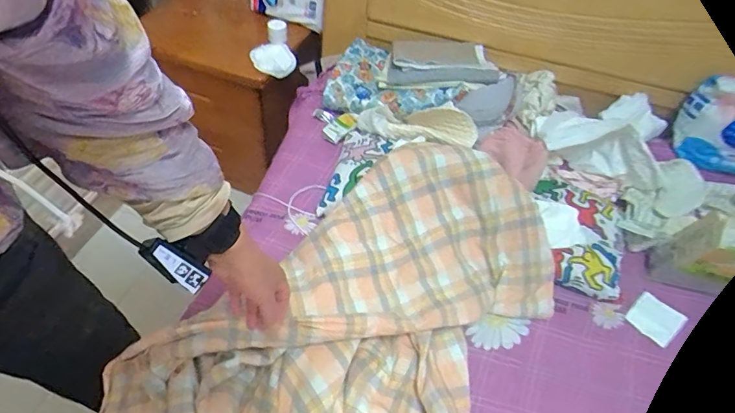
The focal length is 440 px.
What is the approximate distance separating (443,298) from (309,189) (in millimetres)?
356

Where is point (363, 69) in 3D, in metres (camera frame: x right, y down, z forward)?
(-0.009, -0.346, 1.111)

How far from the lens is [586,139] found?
93.4cm

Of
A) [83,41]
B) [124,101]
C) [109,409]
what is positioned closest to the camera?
[83,41]

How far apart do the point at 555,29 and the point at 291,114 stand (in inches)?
26.22

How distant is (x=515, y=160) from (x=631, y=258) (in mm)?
311

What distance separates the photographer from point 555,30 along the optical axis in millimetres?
1016

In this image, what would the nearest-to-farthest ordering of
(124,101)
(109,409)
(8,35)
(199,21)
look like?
(8,35), (124,101), (109,409), (199,21)

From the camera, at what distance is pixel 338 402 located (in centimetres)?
61.3

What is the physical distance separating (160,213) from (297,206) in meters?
0.496

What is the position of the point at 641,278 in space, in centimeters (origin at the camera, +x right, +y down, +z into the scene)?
(55.3, 14.6, 88.9)

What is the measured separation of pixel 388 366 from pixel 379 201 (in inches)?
11.36

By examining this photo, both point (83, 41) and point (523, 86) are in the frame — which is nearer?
point (83, 41)

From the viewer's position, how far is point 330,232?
0.774m

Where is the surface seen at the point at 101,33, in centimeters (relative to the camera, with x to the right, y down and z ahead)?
(-15.8, -10.3, 26.2)

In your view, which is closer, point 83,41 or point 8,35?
point 8,35

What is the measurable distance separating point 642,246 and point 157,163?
0.914 meters

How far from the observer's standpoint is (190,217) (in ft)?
1.375

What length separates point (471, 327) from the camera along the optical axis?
2.524 feet

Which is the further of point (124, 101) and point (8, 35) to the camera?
point (124, 101)

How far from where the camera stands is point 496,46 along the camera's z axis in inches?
43.62

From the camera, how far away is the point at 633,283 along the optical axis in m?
0.887

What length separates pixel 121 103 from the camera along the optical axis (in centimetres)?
31.0
